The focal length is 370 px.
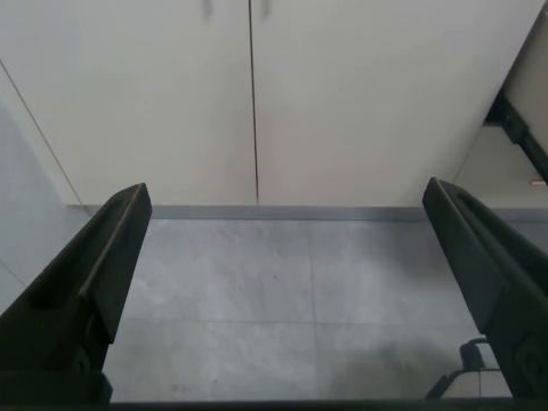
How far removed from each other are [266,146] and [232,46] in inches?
8.33

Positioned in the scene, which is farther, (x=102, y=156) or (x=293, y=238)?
(x=293, y=238)

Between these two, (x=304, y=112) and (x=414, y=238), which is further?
(x=414, y=238)

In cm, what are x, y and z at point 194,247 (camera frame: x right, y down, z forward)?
(-20.4, 10.6, 93.3)

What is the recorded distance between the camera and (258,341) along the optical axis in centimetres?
78.0

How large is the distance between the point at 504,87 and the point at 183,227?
0.767 meters

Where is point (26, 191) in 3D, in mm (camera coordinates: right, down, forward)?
(-491, -28, 705)

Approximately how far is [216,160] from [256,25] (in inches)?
11.17

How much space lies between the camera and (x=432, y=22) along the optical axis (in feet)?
1.819

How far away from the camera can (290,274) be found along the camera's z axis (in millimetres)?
884

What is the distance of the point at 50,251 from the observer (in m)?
0.784

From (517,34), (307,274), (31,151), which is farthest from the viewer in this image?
(307,274)

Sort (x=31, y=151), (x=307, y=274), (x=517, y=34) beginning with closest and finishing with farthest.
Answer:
(x=517, y=34)
(x=31, y=151)
(x=307, y=274)

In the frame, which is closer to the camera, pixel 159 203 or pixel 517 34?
pixel 517 34

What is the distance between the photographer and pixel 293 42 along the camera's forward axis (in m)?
0.574

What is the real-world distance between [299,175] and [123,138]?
364 mm

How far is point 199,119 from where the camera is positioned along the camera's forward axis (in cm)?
67.9

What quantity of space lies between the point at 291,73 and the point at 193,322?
0.555 meters

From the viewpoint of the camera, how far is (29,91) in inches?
24.44

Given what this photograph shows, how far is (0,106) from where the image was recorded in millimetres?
627

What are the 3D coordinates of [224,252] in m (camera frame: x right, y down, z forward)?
(-0.127, 0.119, 0.925)

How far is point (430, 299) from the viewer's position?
844mm

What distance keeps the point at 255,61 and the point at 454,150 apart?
0.438 m
